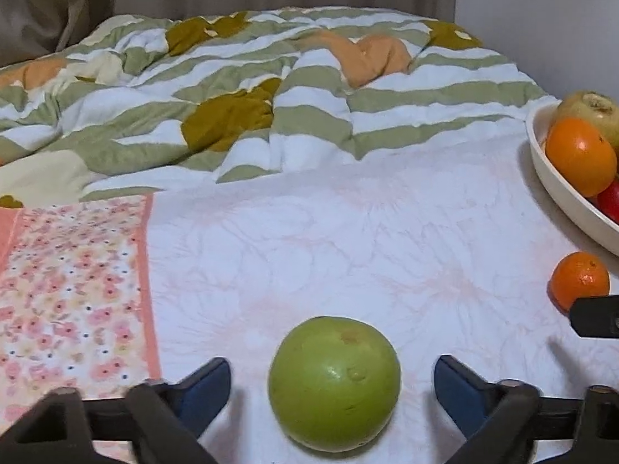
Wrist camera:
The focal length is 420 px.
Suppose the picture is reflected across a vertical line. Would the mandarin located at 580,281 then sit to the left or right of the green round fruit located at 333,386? Left.
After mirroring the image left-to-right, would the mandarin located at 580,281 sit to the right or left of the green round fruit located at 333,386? Left.
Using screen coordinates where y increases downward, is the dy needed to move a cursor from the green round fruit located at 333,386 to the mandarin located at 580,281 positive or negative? Negative.
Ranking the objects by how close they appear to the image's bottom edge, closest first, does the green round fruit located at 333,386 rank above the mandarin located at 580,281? Yes.
